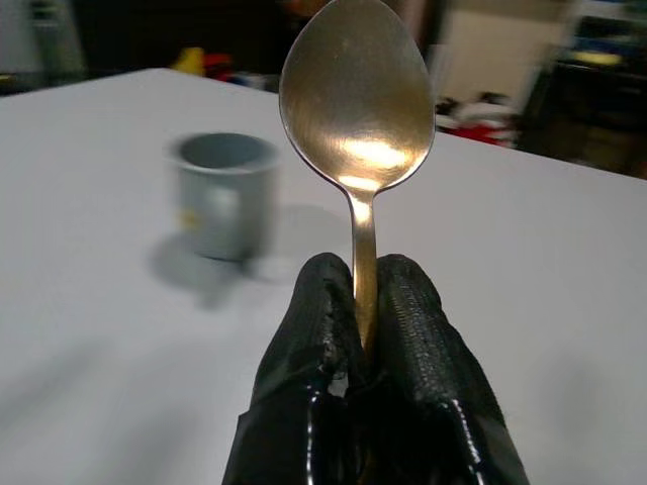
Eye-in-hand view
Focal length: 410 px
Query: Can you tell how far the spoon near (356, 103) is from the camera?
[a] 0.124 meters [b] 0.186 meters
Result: a
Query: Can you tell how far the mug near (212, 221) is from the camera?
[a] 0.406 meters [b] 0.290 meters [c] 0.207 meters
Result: b
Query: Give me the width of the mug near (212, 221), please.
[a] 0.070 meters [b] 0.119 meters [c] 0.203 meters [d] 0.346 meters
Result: a
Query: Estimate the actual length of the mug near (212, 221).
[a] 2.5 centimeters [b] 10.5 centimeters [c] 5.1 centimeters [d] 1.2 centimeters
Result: b
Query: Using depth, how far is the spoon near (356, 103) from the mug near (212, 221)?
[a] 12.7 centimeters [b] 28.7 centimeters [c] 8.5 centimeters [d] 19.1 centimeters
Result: d
